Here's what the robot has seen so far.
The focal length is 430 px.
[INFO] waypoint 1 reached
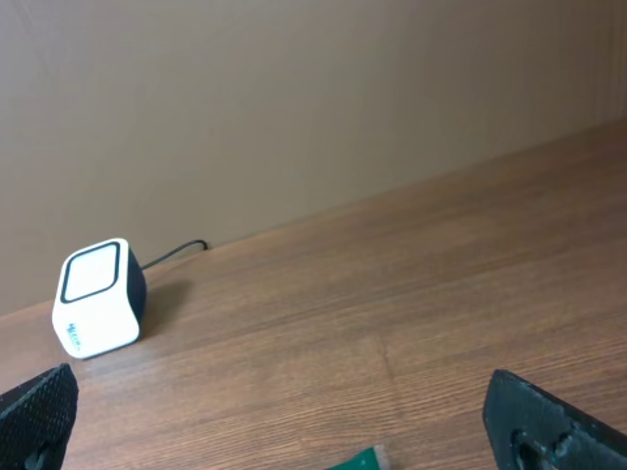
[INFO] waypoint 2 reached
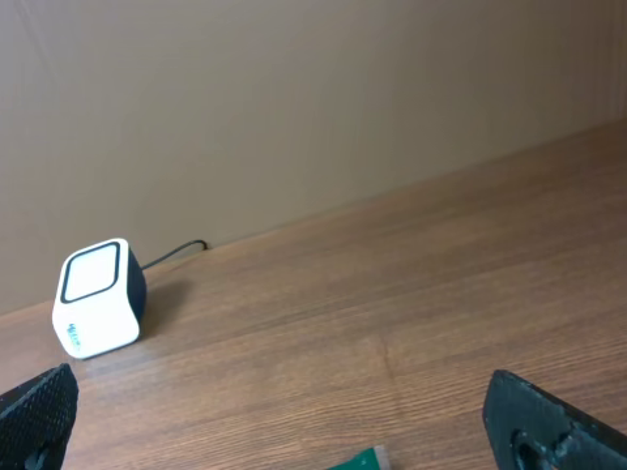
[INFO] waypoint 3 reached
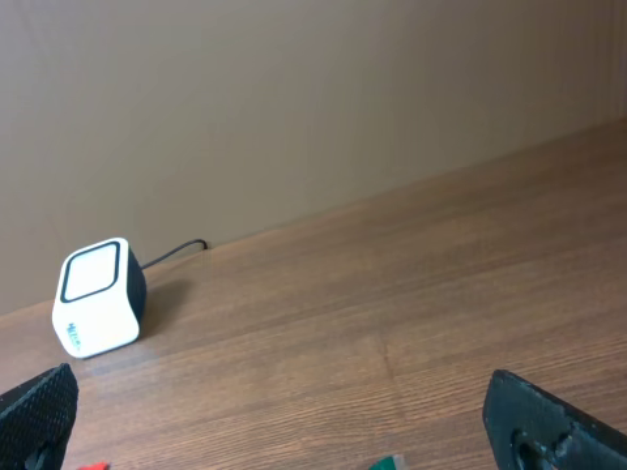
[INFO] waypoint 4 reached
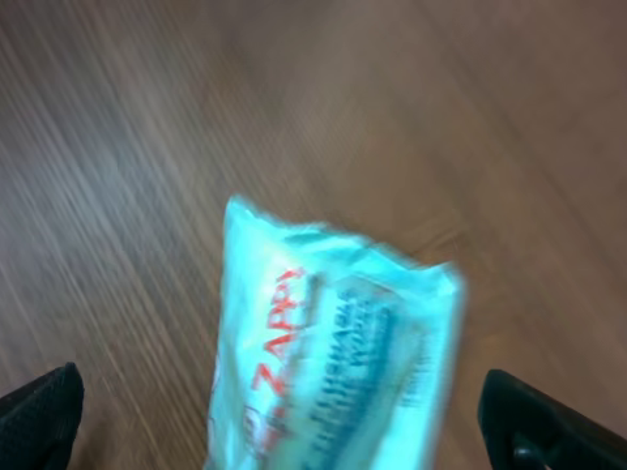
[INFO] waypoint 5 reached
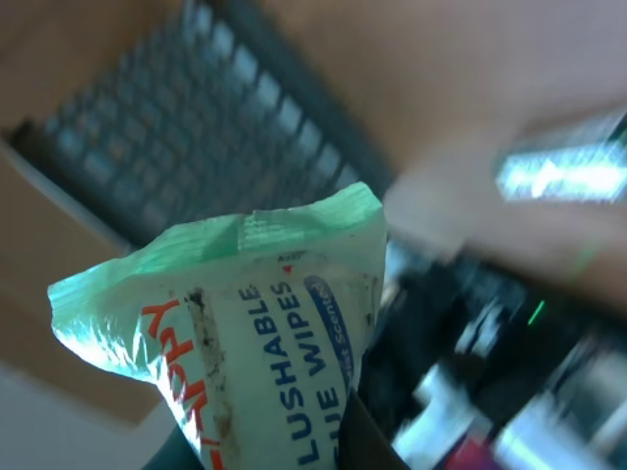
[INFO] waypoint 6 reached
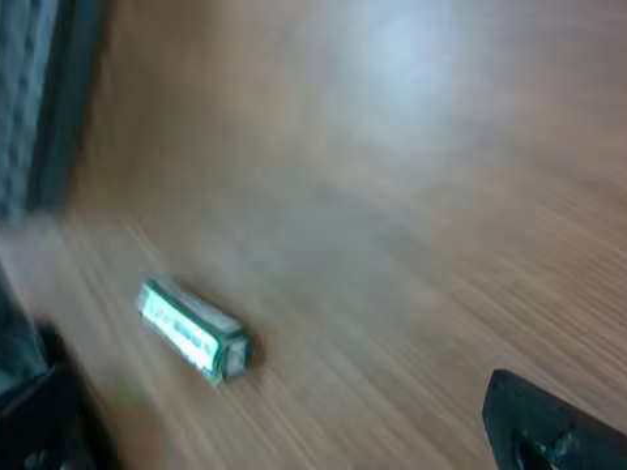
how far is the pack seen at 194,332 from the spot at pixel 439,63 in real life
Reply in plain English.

Looks like 21.6 centimeters.

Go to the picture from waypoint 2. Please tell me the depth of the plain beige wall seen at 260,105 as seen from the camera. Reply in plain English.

Around 55.3 centimeters.

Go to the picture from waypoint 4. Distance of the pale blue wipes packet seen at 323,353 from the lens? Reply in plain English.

Roughly 9.9 centimeters.

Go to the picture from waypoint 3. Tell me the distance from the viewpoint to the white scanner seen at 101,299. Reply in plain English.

Around 44.6 centimeters.

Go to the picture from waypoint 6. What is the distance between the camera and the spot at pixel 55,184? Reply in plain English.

Depth: 45.9 centimeters.

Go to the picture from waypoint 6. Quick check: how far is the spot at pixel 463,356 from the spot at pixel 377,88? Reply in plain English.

Somewhere around 13.9 centimeters.

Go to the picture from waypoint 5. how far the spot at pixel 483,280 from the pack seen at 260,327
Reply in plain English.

Just about 50.4 centimeters.

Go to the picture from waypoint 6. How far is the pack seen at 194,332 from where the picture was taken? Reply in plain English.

The camera is 28.0 centimeters from the pack seen at 194,332.

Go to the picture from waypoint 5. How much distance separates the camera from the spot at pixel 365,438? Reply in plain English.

Roughly 6.4 centimeters from the viewpoint.

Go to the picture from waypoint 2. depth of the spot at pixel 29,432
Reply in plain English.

Close to 7.4 centimeters.

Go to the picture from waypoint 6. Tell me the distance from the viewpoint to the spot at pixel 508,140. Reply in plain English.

Close to 18.7 centimeters.

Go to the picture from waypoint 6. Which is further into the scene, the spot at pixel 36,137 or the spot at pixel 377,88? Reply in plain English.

The spot at pixel 36,137 is further away.

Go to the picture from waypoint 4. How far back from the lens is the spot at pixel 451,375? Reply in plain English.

It's 15.1 centimeters away.

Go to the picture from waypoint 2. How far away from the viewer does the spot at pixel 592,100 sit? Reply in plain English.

60.7 centimeters or so.

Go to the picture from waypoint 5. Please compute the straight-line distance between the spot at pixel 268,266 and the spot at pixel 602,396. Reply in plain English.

Approximately 45.7 centimeters.

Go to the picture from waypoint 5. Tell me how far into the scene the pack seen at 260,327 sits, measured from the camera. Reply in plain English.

The camera is 7.2 centimeters from the pack seen at 260,327.

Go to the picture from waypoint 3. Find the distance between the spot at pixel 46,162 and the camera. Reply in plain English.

Its depth is about 54.7 centimeters.

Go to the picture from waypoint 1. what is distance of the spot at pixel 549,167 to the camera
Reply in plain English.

The depth is 55.5 centimeters.

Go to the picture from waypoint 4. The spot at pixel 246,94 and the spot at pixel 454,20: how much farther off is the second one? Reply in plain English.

About 4.9 centimeters.

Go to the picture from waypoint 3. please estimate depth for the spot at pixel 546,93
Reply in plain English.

Maybe 59.9 centimeters.

